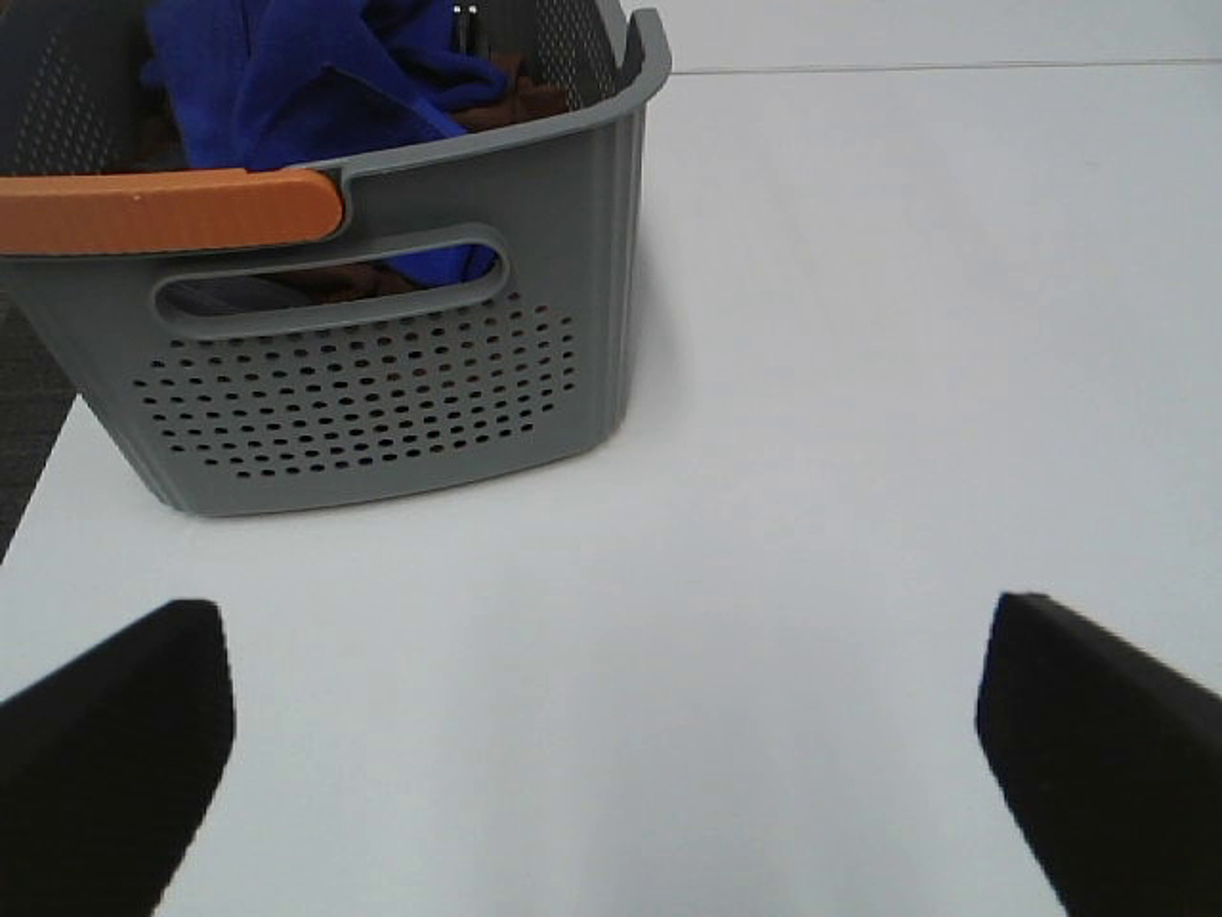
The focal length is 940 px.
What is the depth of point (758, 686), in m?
0.38
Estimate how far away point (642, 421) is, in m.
0.48
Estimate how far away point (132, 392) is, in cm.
36.2
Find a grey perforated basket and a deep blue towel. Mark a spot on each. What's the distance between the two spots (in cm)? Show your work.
Grey perforated basket: pixel (382, 383), depth ≈ 37.5 cm
Deep blue towel: pixel (306, 77), depth ≈ 47.6 cm
Offset in the image plane ≈ 16.8 cm
Depth offset = 47.6 − 37.5 = 10.1 cm
Straight-line distance = √(offset in the image plane² + depth offset²) = √(16.8² + 10.1²) = 19.6 cm
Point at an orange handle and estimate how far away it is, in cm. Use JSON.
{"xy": [172, 207], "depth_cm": 28.8}
